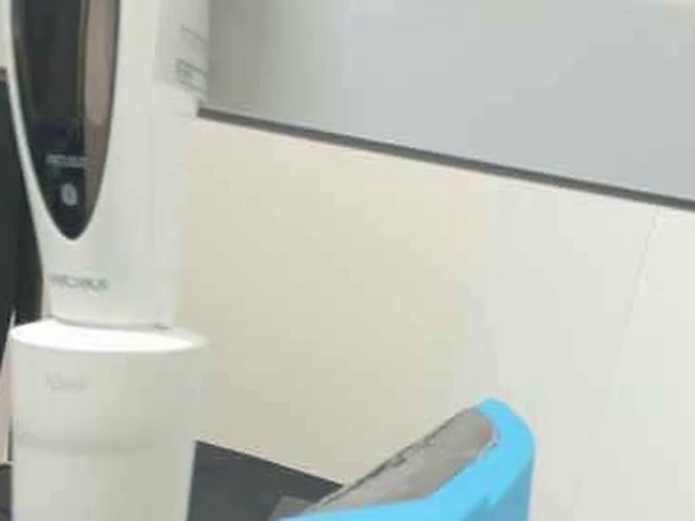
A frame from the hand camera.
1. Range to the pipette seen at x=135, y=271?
16.0 centimetres
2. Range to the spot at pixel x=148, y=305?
16.2 centimetres
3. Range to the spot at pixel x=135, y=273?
16.0 centimetres
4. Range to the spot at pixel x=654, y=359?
27.4 centimetres
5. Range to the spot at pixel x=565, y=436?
32.7 centimetres
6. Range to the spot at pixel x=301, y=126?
18.1 centimetres
